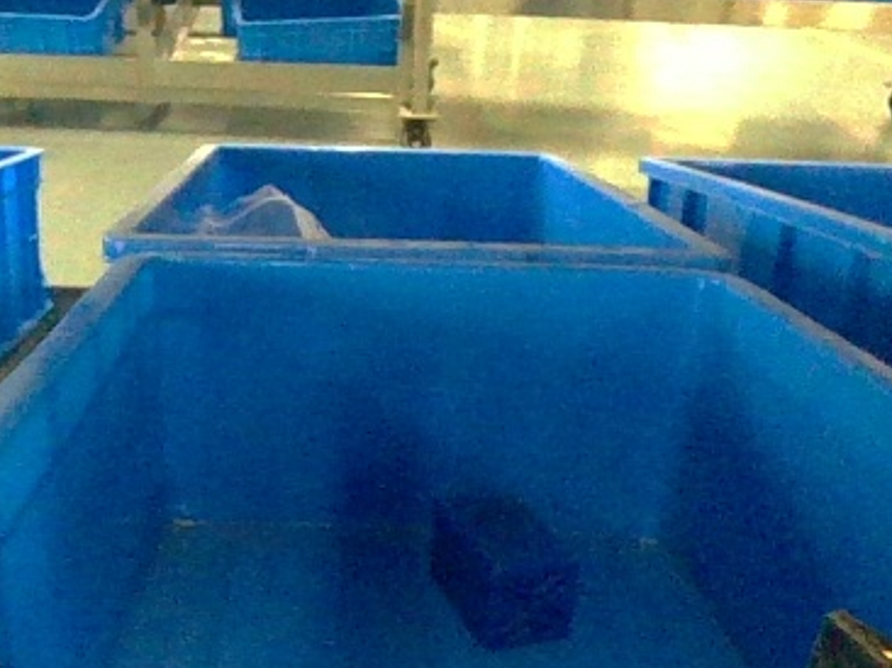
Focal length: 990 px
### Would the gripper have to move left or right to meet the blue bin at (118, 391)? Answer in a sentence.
The side of the gripper that the blue bin at (118, 391) is on is the left.

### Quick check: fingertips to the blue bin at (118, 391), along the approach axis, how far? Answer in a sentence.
The remaining forward travel before the fingers are even with the blue bin at (118, 391) is 12.3in.

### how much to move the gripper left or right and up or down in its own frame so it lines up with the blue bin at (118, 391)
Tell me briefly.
It's 3.7in left and 5.3in down in the gripper's frame.

